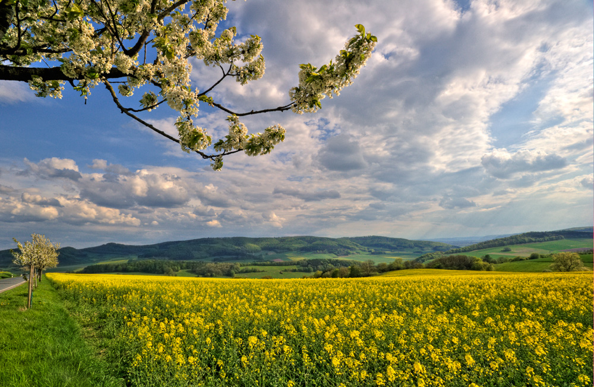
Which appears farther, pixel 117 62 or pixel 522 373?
pixel 522 373

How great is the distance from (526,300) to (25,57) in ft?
66.0

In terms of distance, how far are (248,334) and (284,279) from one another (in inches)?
666

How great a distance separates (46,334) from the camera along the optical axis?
8383 mm

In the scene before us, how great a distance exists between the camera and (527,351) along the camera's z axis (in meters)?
6.36

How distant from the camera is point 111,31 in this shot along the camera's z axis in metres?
3.92

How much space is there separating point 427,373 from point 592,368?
3.77 meters

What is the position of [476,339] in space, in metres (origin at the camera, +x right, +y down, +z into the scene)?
(4.85, 3.93, 6.55)

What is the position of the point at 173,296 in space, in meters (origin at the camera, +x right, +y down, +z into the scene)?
(-7.03, 5.83, 13.77)

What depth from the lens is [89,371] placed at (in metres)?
6.12

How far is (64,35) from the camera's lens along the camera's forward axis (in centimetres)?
524

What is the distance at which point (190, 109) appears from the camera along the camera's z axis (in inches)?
177

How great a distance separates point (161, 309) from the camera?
38.5 ft

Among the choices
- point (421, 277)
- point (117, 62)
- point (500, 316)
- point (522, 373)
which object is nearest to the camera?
point (117, 62)

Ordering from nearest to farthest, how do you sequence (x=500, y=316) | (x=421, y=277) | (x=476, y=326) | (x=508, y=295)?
(x=476, y=326)
(x=500, y=316)
(x=508, y=295)
(x=421, y=277)

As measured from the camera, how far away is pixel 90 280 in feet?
69.5

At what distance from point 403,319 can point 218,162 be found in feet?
26.8

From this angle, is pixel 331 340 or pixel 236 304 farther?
pixel 236 304

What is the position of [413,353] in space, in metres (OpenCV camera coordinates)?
(2.97, 4.08, 6.20)

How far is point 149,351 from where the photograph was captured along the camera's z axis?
689cm

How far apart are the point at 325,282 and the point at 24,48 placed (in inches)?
745

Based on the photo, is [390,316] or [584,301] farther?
[584,301]

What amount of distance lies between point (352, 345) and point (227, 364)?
3347mm
